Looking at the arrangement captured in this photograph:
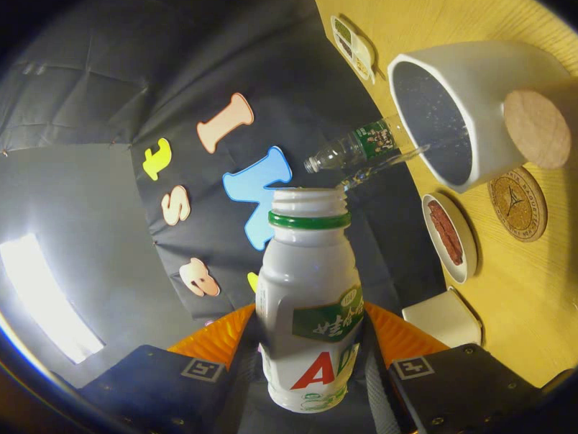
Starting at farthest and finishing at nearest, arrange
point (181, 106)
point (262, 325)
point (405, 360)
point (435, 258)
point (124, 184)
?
point (124, 184) → point (181, 106) → point (435, 258) → point (262, 325) → point (405, 360)

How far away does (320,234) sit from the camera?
0.319ft

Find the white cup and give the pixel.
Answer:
(471, 108)

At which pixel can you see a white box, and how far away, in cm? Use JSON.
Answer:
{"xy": [442, 318], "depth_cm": 39.0}

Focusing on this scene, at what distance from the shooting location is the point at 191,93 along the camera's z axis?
2.777ft

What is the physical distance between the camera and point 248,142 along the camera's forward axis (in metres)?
0.858

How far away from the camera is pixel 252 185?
888 millimetres

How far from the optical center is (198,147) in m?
0.964

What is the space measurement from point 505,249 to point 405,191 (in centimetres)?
52.0

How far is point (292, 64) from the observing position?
713 mm

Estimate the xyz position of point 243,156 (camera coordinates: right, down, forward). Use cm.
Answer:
(-18.1, -26.7, 87.9)

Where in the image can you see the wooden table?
[565,289]

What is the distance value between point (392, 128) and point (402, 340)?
33.8 centimetres

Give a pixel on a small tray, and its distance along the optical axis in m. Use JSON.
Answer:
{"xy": [354, 47], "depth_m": 0.352}

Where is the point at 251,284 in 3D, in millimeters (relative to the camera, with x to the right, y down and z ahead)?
(-170, 339, 989)

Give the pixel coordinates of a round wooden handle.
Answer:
(538, 127)

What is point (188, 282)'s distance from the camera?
119.7cm

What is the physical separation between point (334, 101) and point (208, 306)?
4.129 ft

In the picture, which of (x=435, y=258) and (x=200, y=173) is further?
(x=200, y=173)

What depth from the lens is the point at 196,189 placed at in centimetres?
101.9

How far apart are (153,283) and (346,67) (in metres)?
1.756

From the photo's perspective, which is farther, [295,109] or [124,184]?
[124,184]

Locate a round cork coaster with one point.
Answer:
[517, 204]
